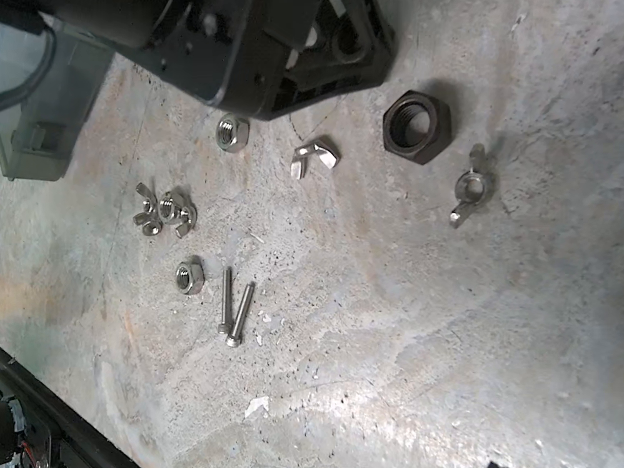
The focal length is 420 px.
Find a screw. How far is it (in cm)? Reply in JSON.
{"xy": [246, 300], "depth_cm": 23.9}
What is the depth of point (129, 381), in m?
0.333
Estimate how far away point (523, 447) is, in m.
0.149
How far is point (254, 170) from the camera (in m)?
0.241
